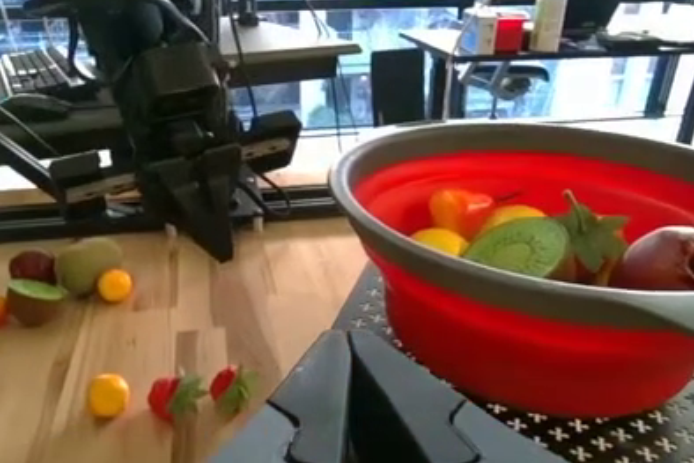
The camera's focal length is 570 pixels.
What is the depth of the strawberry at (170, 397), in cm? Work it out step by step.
Actual span ≈ 4.2 cm
Endpoints: (150, 409), (201, 381)
Apparent span = sqrt((201 - 150)^2 + (409 - 381)^2) = 58 px
Depth = focal length * actual span / apparent span = 570 * 4.2 / 58 = 41.3 cm
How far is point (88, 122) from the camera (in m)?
0.936
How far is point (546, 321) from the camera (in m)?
0.182
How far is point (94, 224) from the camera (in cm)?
70.1
